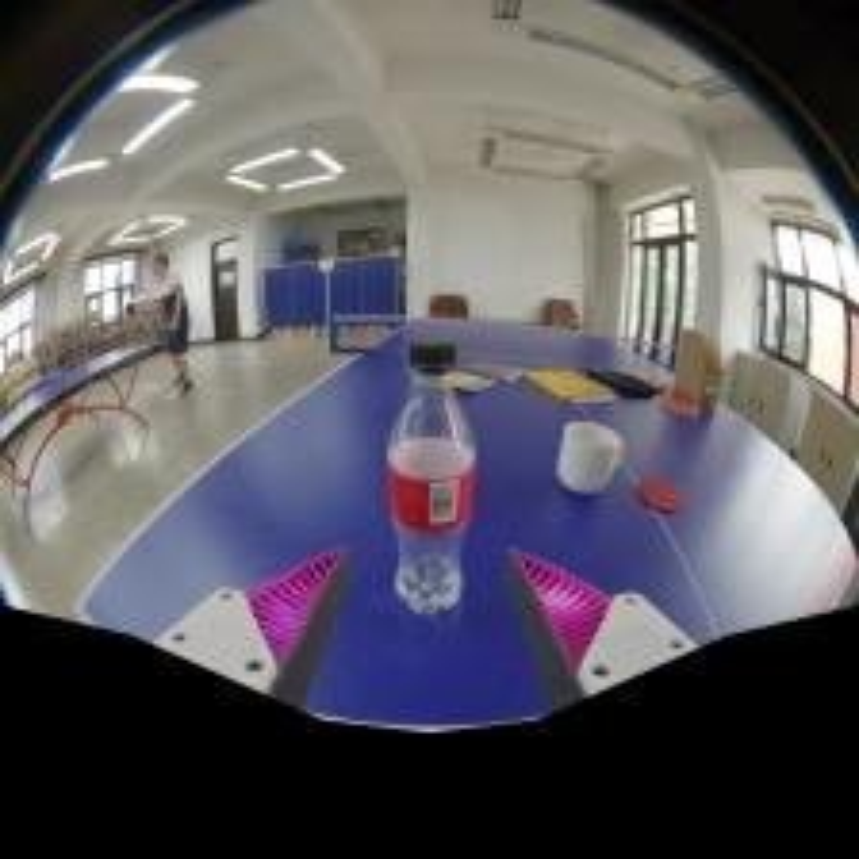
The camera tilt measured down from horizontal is 24 degrees.
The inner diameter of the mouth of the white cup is 3.2 inches.
